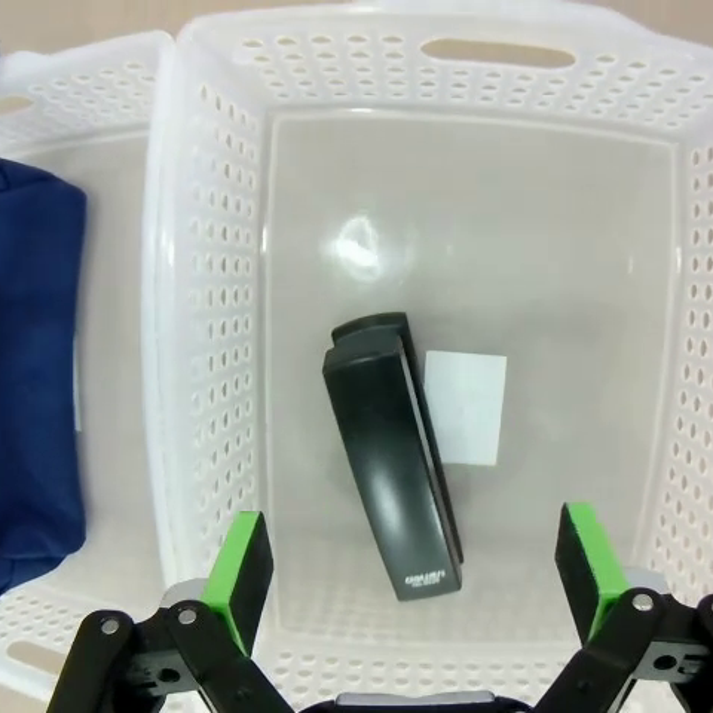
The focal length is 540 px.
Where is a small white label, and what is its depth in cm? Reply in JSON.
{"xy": [462, 382], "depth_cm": 23.3}
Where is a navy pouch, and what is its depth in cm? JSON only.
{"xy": [8, 223], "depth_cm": 17.7}
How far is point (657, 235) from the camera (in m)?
0.218
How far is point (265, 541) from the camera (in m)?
0.133
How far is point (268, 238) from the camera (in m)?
0.227
